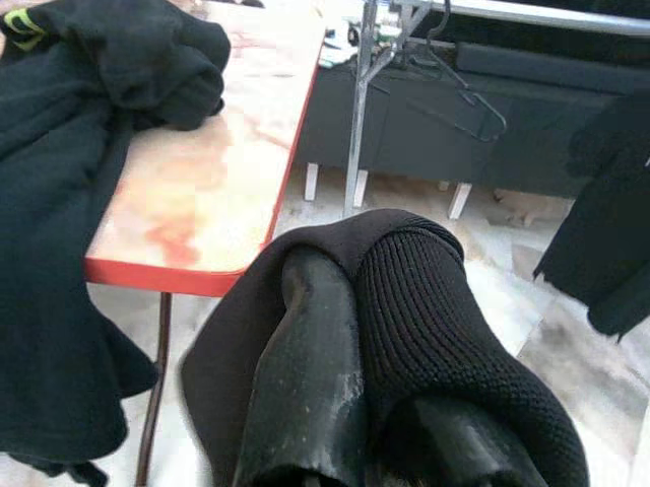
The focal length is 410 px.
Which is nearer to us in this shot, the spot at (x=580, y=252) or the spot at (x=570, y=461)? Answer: the spot at (x=570, y=461)
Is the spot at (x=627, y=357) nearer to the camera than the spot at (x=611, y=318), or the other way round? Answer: the spot at (x=611, y=318)
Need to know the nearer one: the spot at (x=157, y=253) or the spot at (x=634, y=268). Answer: the spot at (x=157, y=253)
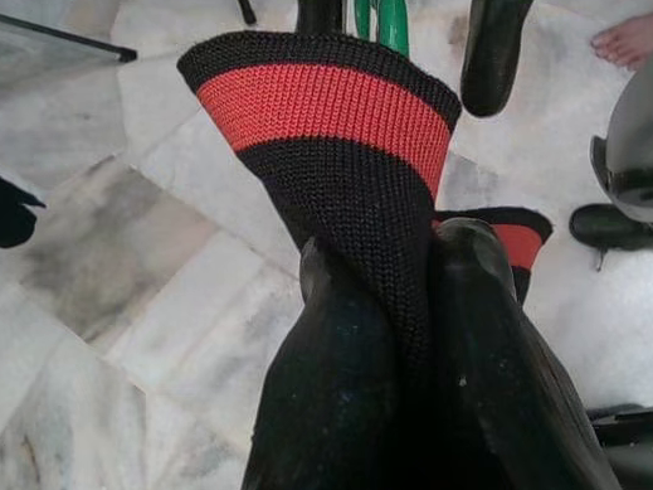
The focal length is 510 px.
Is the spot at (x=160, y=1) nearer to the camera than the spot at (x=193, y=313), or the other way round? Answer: the spot at (x=193, y=313)
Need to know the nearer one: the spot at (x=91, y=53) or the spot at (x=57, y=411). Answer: the spot at (x=57, y=411)
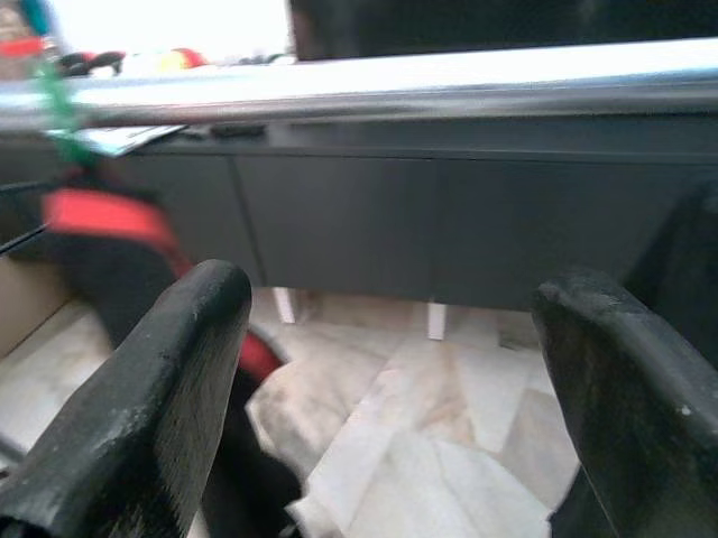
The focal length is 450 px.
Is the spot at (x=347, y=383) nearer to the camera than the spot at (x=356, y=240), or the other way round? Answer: the spot at (x=356, y=240)
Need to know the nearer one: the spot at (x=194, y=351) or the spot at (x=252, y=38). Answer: the spot at (x=194, y=351)
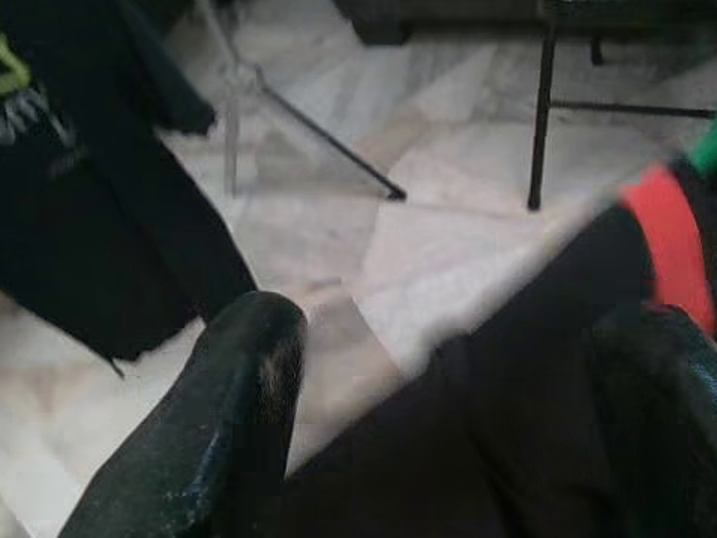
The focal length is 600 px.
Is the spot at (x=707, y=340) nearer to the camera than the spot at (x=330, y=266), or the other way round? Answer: the spot at (x=707, y=340)
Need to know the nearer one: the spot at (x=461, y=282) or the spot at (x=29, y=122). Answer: the spot at (x=29, y=122)
